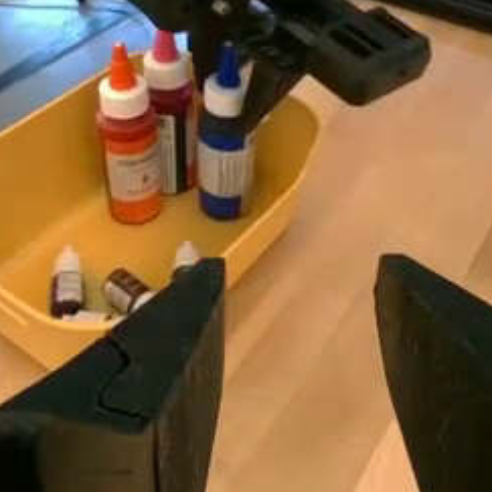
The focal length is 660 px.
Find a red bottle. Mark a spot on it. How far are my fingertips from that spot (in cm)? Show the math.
Where the fingertips would meet: pixel (307, 288), depth: about 11.0 cm
Red bottle: pixel (126, 118), depth: about 37.3 cm
Ahead = object depth - fingertip depth = 37.3 - 11.0 = 26.3 cm
Right of the fingertips: about -7.8 cm
Down from the fingertips: about -5.0 cm
Distance = sqrt(ahead^2 + right^2 + down^2) = sqrt(26.3^2 + (-7.8)^2 + (-5.0)^2) = 27.9 cm
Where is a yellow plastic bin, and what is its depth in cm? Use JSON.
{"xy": [9, 205], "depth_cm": 38.2}
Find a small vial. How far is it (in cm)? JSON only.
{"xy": [126, 290], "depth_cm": 36.2}
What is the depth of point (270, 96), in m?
0.348
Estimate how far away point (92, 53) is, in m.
2.244
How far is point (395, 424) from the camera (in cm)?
32.3
